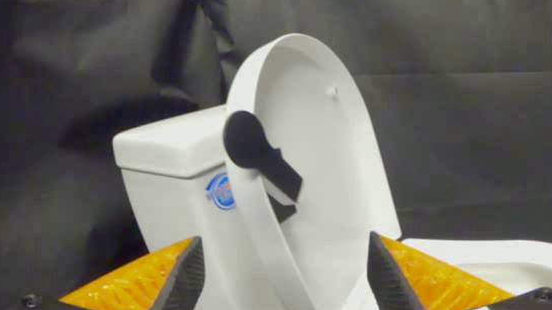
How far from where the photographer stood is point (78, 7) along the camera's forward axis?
1.205 ft

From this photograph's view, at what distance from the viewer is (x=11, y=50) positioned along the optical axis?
29.5 centimetres

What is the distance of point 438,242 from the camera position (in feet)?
1.813

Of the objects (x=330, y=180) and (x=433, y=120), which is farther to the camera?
(x=433, y=120)

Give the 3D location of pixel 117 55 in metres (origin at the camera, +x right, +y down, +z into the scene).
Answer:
(-0.228, -0.155, 0.413)

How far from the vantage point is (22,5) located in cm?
29.7

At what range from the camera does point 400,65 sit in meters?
0.664

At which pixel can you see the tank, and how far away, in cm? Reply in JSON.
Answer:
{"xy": [168, 163], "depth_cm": 28.5}

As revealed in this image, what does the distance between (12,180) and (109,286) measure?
1.099 feet

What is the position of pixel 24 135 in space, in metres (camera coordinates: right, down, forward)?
(-0.311, -0.015, 0.324)

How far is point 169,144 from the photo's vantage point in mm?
279

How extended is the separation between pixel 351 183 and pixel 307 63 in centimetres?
24.8

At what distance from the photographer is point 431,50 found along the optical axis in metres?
0.634

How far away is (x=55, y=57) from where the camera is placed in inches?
13.50

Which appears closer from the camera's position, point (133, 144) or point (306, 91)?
point (133, 144)

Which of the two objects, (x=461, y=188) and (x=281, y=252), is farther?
(x=461, y=188)

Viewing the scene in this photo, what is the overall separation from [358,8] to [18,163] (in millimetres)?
709

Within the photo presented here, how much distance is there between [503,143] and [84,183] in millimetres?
846
